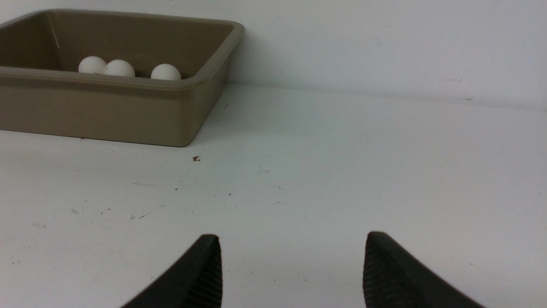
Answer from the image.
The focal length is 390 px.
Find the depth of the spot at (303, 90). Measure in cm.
About 58.2 centimeters
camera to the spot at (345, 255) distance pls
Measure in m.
About 0.319 meters
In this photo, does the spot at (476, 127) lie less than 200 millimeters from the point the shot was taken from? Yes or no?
No
